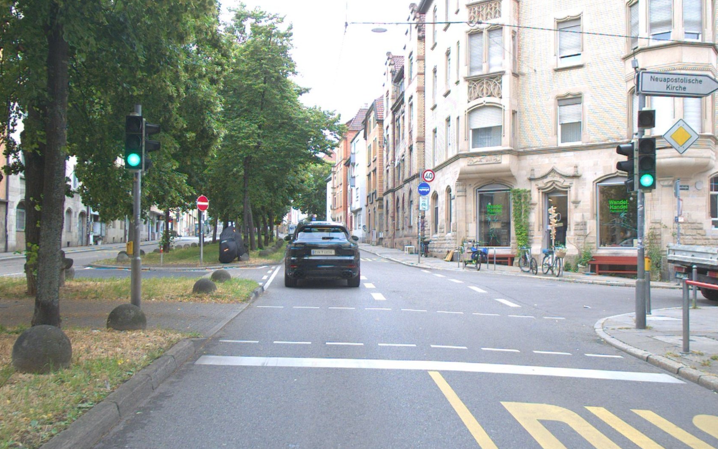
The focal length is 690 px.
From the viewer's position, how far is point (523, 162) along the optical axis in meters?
31.7

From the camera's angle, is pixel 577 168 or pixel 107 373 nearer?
pixel 107 373

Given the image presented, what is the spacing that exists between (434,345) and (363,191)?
69321mm

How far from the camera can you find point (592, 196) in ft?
96.3

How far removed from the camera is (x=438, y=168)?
3800 cm

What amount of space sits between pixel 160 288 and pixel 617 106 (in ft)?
70.4

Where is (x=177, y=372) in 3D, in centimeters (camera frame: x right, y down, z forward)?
(-184, 143, 697)

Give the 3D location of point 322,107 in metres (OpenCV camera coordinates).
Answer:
(-1.66, -5.03, 30.84)

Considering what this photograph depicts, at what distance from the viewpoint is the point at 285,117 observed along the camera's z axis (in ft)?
97.2

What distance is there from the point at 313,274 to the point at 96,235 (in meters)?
48.7

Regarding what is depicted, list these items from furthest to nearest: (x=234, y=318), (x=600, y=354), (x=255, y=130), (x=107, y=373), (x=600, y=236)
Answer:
(x=600, y=236) > (x=255, y=130) > (x=234, y=318) > (x=600, y=354) > (x=107, y=373)

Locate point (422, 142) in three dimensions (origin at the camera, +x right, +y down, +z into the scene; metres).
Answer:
(4.17, -5.12, 45.05)

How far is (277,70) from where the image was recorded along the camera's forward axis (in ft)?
91.2

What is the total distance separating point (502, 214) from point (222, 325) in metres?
26.2

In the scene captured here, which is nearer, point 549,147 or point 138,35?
point 138,35

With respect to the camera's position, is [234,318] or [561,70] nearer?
[234,318]

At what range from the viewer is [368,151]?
73.4 metres

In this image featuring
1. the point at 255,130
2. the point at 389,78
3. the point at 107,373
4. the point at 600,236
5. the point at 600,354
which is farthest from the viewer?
the point at 389,78

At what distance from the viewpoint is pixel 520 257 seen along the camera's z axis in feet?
102

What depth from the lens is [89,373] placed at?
5855 millimetres

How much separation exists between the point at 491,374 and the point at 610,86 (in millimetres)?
24897

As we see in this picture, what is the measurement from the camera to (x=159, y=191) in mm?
14490

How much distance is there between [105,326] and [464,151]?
25.0m
